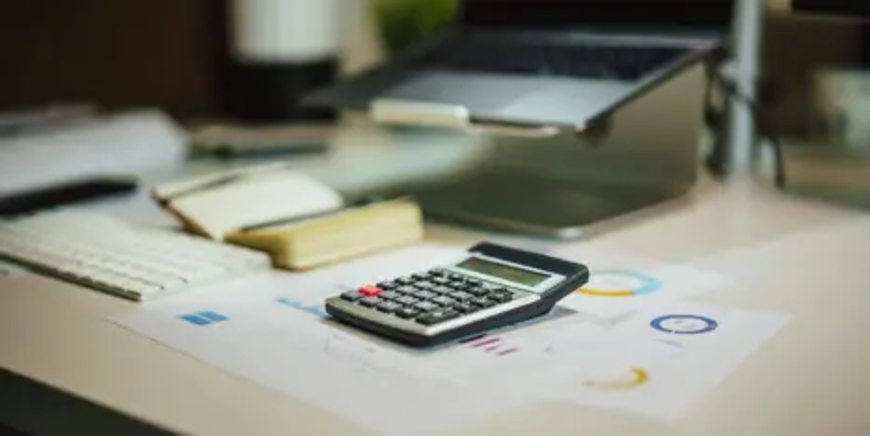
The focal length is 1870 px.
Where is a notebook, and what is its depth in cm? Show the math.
Position in the image: (289, 217)
Edge pixels: (153, 194), (421, 233)
Apparent size = √((421 - 153)² + (233 - 194)²) = 271 px
Real size ≈ 17.6 cm
Depth = focal length × real size / apparent size = 1870 × 17.6 / 271 = 121.4 cm
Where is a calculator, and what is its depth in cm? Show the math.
Position in the image: (461, 297)
Edge pixels: (334, 317), (587, 272)
Apparent size = √((587 - 334)² + (317 - 272)²) = 257 px
Real size ≈ 14.3 cm
Depth = focal length × real size / apparent size = 1870 × 14.3 / 257 = 104.1 cm
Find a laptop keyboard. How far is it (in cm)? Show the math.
Position in the image: (554, 60)
Edge pixels: (421, 58), (682, 54)
Apparent size = √((682 - 421)² + (58 - 54)²) = 261 px
Real size ≈ 19.1 cm
Depth = focal length × real size / apparent size = 1870 × 19.1 / 261 = 136.8 cm
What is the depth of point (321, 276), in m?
1.14
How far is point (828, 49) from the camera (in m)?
1.49
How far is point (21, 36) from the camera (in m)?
1.71
